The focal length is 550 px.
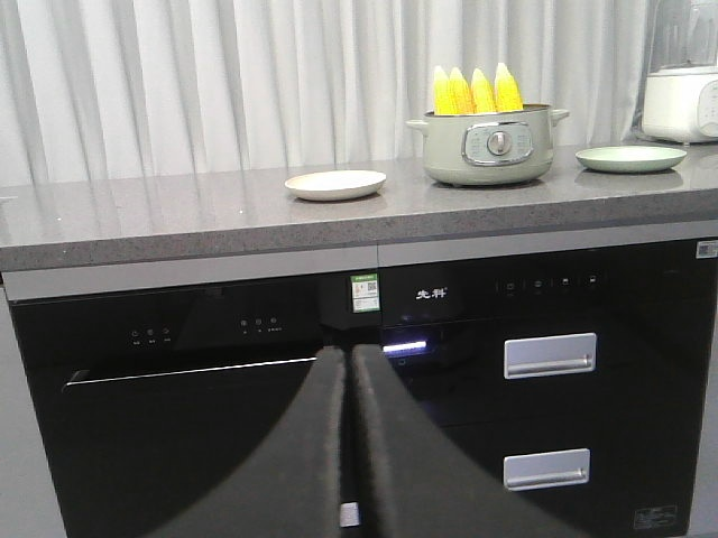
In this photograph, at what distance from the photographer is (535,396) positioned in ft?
3.286

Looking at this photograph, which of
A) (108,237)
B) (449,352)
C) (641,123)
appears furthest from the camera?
(641,123)

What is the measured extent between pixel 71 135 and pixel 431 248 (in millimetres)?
1029

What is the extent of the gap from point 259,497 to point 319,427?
1.9cm

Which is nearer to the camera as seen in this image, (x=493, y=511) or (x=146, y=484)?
(x=493, y=511)

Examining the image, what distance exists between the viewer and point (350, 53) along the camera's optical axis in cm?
139.1

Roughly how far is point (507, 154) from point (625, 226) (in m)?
0.225

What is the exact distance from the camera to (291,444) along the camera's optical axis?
7.9 cm

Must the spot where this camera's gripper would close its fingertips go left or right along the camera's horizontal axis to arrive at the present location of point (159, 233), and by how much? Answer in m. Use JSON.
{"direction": "left", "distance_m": 0.292}

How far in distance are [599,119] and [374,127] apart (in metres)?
0.601

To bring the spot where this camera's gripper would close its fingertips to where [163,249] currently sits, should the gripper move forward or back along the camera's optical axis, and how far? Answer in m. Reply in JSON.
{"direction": "forward", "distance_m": 0.750}

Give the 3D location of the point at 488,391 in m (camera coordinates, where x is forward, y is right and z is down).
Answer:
(0.992, 0.252, 0.261)

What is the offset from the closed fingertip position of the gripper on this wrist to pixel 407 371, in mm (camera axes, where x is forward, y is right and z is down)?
(849, 106, 191)

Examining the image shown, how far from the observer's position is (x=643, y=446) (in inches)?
41.30

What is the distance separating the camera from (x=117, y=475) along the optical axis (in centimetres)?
96.8

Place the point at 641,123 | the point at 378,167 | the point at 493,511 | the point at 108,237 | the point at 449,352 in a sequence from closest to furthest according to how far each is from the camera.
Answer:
the point at 493,511, the point at 108,237, the point at 449,352, the point at 378,167, the point at 641,123

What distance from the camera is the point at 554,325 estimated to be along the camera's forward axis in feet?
3.167

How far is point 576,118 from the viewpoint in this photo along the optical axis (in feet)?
4.925

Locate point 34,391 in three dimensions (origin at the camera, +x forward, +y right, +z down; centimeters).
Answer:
(91.2, -51.0, 23.9)

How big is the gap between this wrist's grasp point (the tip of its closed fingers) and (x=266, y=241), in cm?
76.9

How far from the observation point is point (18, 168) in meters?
1.435

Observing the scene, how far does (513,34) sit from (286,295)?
96.2 centimetres

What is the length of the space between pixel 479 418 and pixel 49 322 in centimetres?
74.6

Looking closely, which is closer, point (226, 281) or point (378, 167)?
point (226, 281)

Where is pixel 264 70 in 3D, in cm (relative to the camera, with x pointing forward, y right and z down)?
(140.6, -20.9, -44.4)

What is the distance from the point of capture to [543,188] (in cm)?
98.2

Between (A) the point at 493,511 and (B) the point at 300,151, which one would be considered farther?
(B) the point at 300,151
